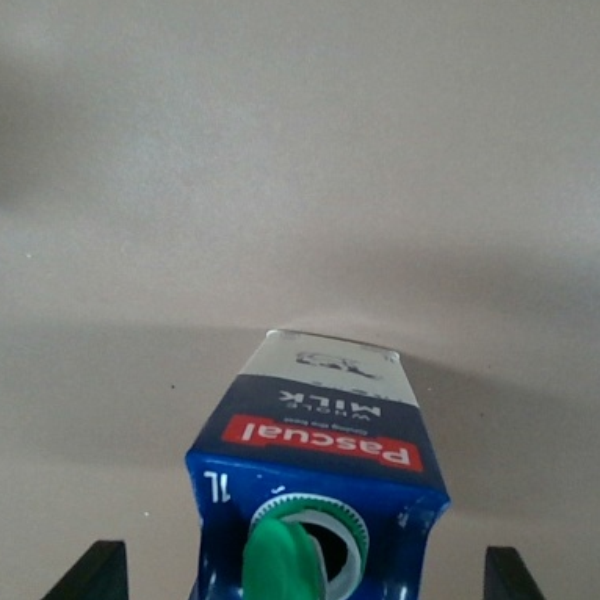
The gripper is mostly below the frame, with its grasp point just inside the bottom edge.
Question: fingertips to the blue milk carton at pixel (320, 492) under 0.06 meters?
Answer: Yep

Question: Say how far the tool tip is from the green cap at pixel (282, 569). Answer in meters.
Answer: 0.035 meters

